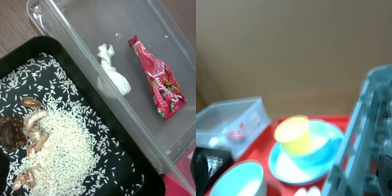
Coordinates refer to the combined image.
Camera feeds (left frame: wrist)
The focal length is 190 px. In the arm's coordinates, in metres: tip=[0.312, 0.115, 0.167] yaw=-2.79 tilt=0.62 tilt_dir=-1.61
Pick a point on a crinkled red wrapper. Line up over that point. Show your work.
Crinkled red wrapper: pixel (157, 81)
Spot straight below the gripper: (65, 127)
Gap right in the image ~ 0.134 m
Gap up in the image ~ 0.068 m
Image right, in the arm's axes = (cos(yaw), sin(yaw)) = (cos(-2.79), sin(-2.79)) = (-0.939, -0.344)
Image up, in the arm's axes = (-sin(yaw), cos(yaw)) = (0.344, -0.939)
Move = gap right * image right + gap up * image up = 0.134 * (-0.939, -0.344) + 0.068 * (0.344, -0.939) = (-0.102, -0.110) m
Target = tip + move = (0.312, 0.115) + (-0.102, -0.110) = (0.210, 0.005) m
Distance to move = sqrt((-0.102)**2 + (-0.110)**2) = 0.150 m
Lined up before moving (within 0.02 m)? 0.150 >= 0.02, so no
